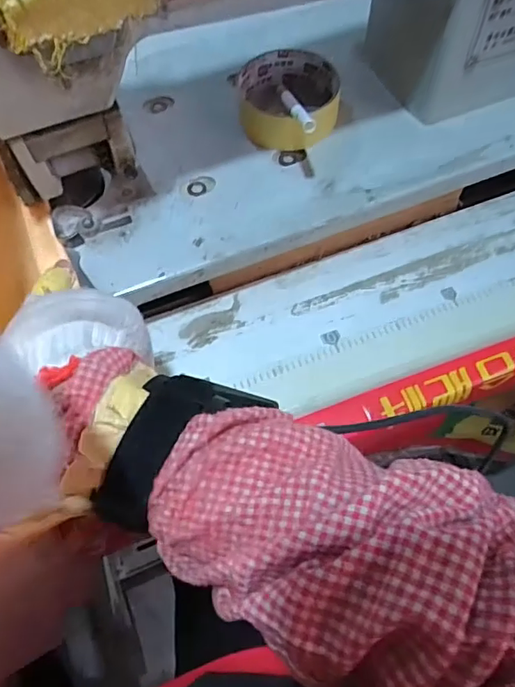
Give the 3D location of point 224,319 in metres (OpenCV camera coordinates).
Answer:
(-0.025, -0.018, 0.400)

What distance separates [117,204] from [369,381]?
0.226m

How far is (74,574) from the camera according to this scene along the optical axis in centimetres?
32.1

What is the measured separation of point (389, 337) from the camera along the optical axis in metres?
0.389

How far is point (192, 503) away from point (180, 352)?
7.59 inches

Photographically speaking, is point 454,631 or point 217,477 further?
point 217,477

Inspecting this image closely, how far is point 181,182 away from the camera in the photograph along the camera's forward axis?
1.301ft

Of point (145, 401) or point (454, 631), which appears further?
point (145, 401)

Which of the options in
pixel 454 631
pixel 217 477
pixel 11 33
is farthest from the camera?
pixel 11 33

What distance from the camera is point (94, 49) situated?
0.861 ft

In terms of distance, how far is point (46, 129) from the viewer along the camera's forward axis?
31.0 cm

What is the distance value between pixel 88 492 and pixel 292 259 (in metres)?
0.262

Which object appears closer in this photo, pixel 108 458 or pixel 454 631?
pixel 454 631

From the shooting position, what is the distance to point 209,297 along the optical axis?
41.3 cm

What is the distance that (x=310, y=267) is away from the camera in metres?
0.422

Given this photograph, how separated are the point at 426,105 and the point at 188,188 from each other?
0.644ft

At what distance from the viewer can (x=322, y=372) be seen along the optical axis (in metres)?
0.378

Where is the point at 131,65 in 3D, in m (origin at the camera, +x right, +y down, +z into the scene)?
(-0.112, -0.247, 0.464)

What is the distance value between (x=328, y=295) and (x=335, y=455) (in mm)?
213

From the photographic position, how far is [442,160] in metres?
0.399

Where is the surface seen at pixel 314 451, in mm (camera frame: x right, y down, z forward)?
(24, 45, 215)

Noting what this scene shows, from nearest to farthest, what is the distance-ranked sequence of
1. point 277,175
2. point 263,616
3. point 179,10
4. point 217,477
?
point 263,616, point 217,477, point 179,10, point 277,175

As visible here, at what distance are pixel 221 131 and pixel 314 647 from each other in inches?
14.62
